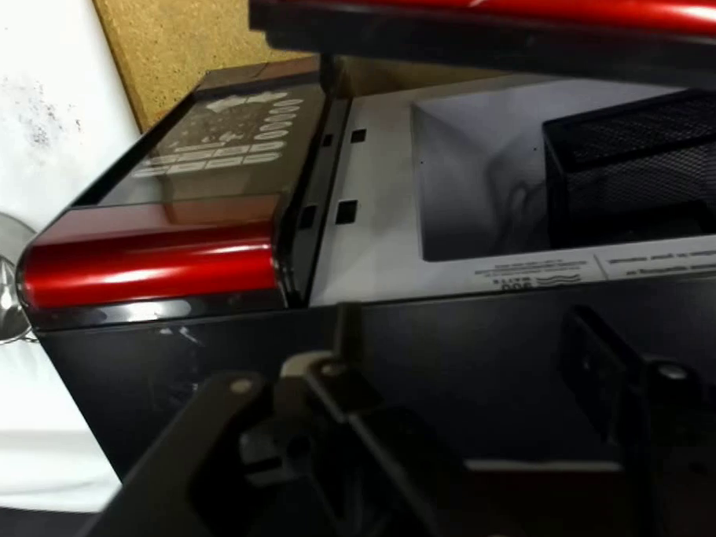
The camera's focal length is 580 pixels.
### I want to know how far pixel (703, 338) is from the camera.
approximately 18.4 cm

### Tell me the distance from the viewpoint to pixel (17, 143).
approximately 48.5 cm

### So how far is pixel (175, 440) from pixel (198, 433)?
approximately 0.4 cm

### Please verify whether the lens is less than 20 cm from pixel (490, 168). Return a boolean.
false

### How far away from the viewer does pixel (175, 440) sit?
approximately 9.9 cm

